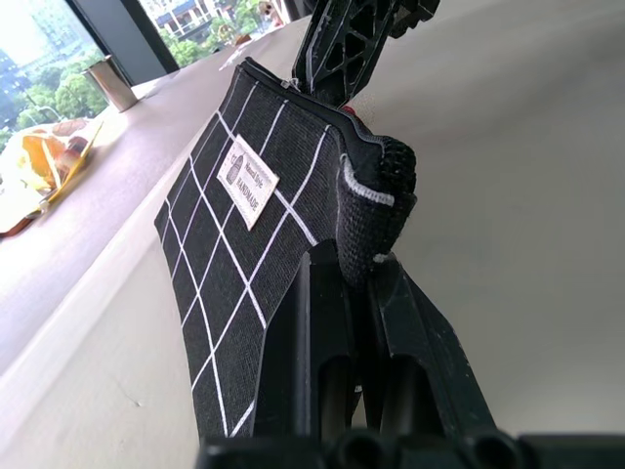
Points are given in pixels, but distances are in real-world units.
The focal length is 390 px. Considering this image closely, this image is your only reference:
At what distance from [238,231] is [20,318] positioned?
0.723 ft

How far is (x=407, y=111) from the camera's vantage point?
10.14 inches

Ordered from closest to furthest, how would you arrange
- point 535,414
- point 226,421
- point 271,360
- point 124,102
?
point 271,360 → point 535,414 → point 226,421 → point 124,102

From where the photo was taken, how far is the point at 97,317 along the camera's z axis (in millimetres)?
237

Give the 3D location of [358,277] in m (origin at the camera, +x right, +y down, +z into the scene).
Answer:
(0.009, 0.008, 0.075)

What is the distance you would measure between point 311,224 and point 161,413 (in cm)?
10.9

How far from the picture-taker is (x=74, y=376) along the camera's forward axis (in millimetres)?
206

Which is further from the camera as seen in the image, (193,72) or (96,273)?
(193,72)

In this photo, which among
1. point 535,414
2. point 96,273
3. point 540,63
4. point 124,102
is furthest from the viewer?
point 124,102

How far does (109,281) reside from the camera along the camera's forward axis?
10.26 inches

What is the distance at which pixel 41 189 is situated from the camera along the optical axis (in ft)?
1.495

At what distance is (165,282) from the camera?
0.766 feet

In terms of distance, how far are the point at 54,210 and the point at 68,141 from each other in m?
0.127

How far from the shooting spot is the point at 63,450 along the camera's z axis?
0.172 metres

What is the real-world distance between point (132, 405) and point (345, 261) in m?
0.150

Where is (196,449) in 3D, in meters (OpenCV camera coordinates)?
(-0.043, 0.080, 0.145)

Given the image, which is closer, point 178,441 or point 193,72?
point 178,441

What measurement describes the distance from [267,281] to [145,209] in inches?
8.89

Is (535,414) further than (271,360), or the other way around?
(535,414)

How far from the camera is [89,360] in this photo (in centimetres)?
21.1

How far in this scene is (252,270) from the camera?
148 millimetres

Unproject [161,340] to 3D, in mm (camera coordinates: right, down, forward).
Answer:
(-77, 53, 199)

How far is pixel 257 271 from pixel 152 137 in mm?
381
